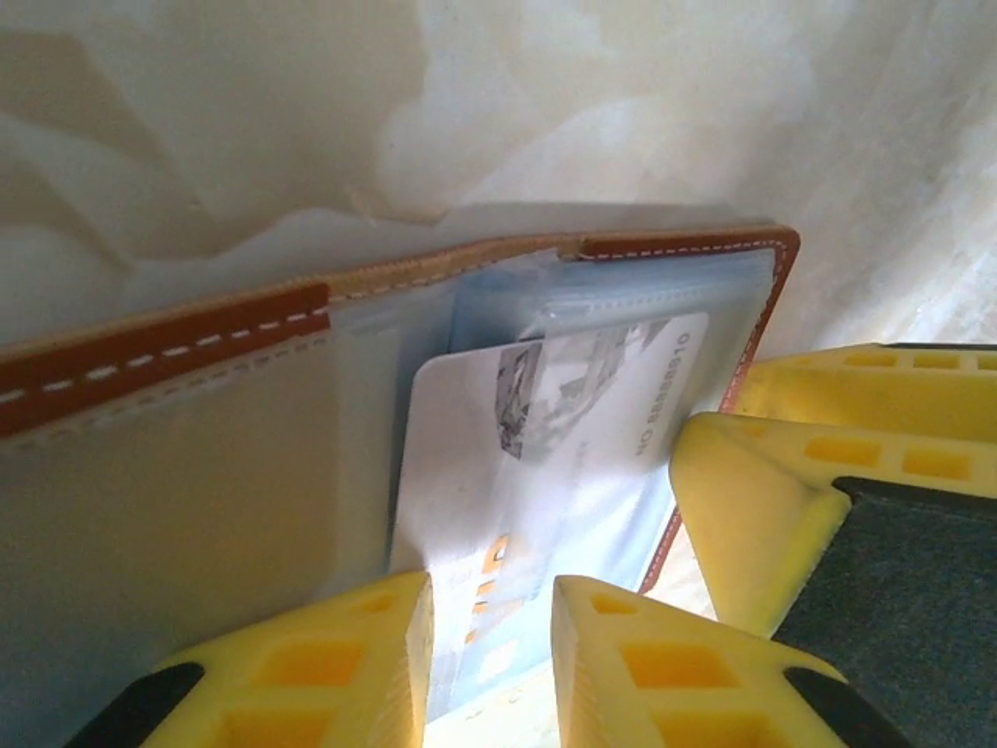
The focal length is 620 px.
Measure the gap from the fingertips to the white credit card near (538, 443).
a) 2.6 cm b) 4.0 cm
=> a) 2.6 cm
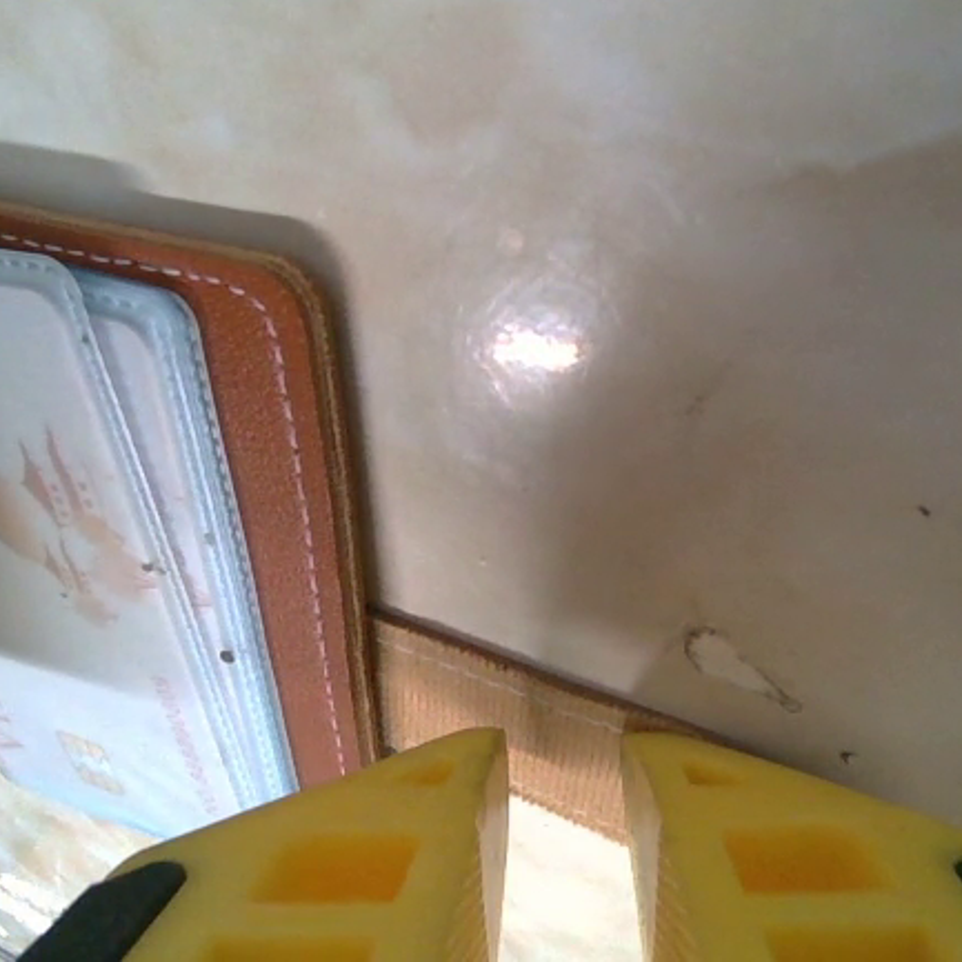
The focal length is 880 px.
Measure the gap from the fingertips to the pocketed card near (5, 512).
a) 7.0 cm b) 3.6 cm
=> a) 7.0 cm
